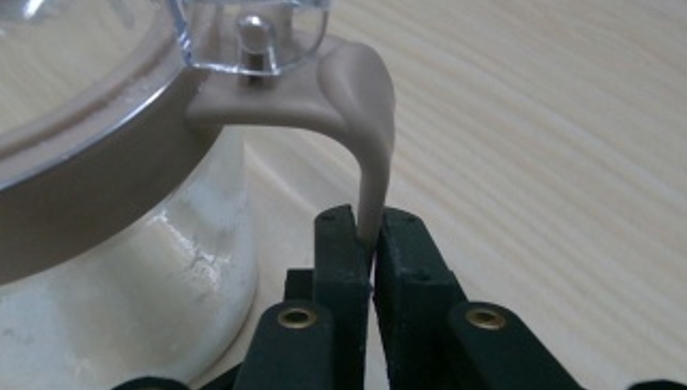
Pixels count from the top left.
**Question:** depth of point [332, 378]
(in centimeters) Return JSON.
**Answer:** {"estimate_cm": 6.2}

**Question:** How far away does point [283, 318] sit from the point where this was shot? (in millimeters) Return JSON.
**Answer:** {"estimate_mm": 70}

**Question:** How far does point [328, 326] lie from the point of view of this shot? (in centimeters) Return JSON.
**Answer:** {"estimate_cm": 6.8}

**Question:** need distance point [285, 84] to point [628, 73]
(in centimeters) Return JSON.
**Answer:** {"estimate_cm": 20.9}

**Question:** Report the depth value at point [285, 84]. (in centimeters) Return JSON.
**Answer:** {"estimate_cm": 6.9}

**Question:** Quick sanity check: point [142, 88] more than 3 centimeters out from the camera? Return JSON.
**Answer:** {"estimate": true}

